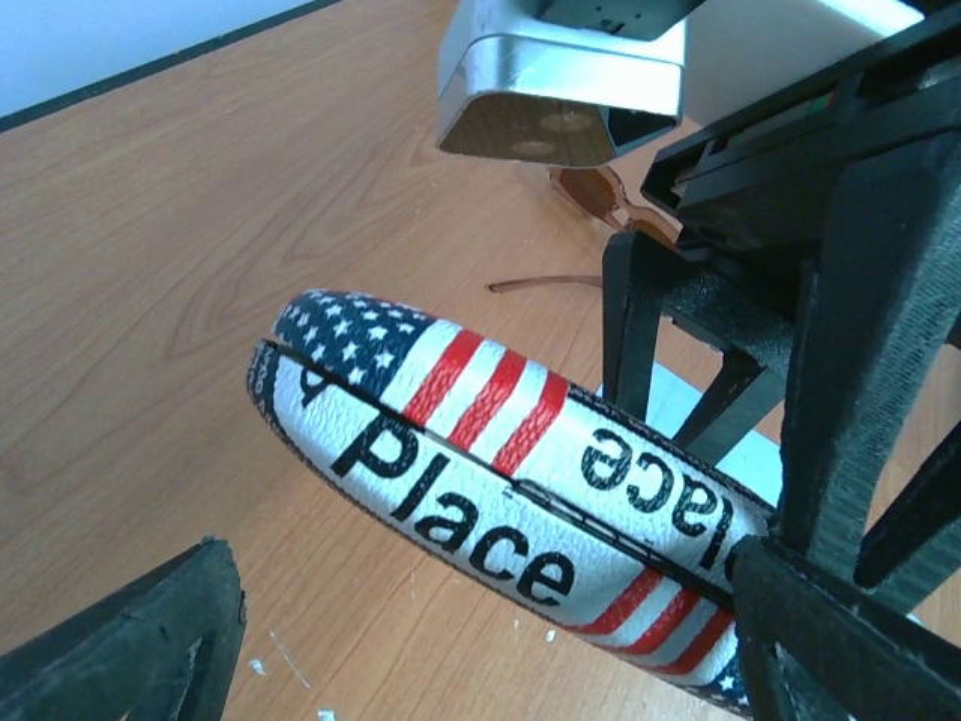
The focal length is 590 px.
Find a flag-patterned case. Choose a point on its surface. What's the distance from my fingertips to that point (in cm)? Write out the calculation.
Where the fingertips would meet: pixel (483, 577), depth ≈ 9.5 cm
Flag-patterned case: pixel (502, 466), depth ≈ 8.4 cm
Forward = object depth - fingertip depth = 8.4 - 9.5 = -1.1 cm
Right of the fingertips ≈ 0.2 cm
Down from the fingertips ≈ -2.0 cm
Straight-line distance = √(forward² + right² + down²) = √((-1.1)² + 0.2² + (-2.0)²) = 2.3 cm
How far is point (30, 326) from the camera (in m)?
0.30
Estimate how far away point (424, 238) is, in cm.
41.7
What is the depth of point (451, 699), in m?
0.26
